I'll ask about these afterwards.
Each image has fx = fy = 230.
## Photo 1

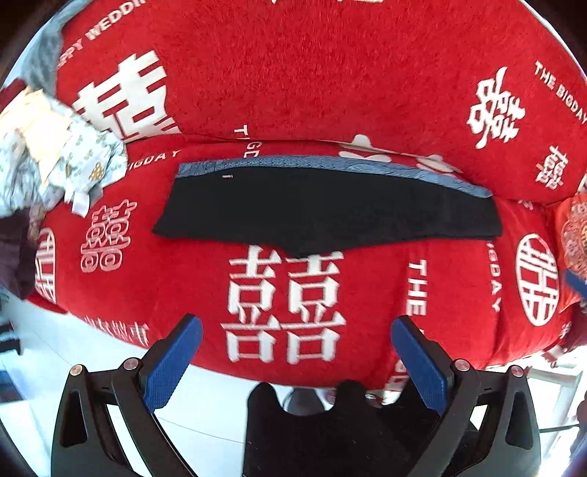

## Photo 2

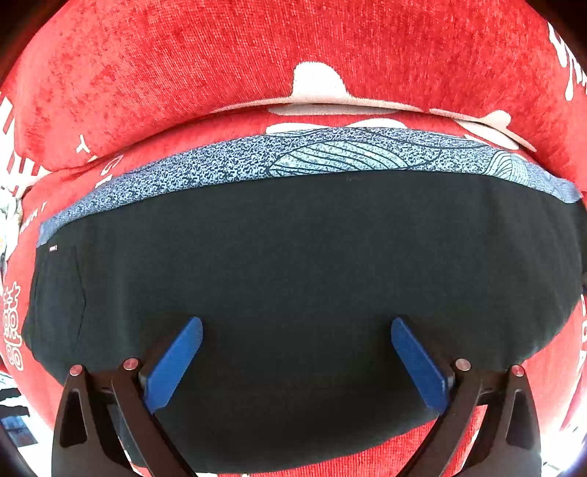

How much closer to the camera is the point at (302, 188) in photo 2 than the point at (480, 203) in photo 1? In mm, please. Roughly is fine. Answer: 281
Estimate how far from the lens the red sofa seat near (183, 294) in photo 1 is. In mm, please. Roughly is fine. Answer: 368
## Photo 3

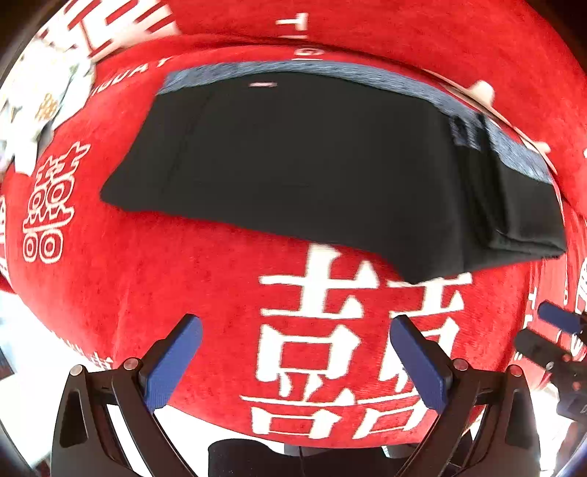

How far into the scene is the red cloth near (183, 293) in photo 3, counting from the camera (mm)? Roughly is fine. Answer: 202
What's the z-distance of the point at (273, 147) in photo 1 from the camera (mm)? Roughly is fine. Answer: 460
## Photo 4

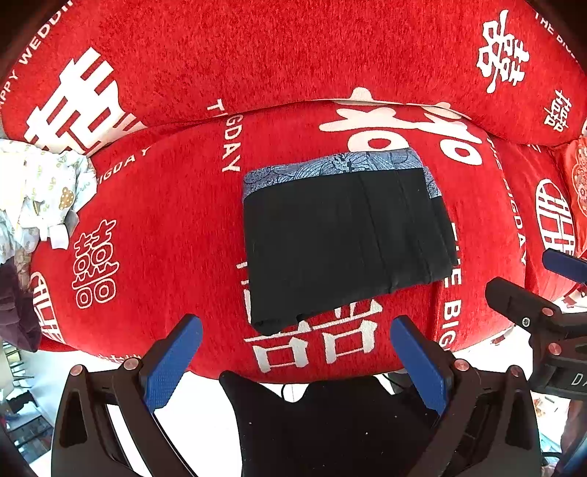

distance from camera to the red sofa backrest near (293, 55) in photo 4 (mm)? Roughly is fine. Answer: 245
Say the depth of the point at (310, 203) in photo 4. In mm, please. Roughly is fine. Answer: 275
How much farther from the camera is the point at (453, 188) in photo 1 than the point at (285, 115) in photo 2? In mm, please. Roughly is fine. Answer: 279
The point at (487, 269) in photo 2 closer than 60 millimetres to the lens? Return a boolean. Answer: false
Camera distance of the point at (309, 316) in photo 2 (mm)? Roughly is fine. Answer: 115
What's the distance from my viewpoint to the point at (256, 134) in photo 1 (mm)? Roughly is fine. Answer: 453
